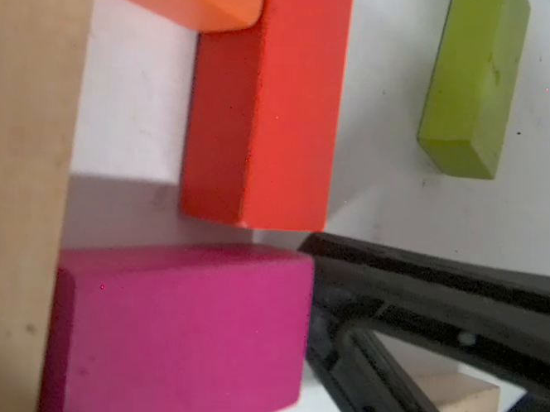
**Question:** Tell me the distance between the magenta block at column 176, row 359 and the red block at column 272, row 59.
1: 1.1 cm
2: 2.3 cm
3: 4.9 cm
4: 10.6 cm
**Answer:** 3: 4.9 cm

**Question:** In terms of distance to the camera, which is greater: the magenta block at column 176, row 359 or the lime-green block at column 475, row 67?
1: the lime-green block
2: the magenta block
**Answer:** 1: the lime-green block

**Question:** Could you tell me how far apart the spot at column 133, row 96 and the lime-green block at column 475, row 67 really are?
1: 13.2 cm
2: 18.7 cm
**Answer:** 1: 13.2 cm

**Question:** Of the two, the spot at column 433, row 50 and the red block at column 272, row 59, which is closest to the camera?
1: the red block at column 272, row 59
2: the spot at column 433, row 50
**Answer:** 1: the red block at column 272, row 59

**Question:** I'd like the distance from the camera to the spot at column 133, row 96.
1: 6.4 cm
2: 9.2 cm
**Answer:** 2: 9.2 cm

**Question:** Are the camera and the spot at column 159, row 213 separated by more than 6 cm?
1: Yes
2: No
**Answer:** 1: Yes

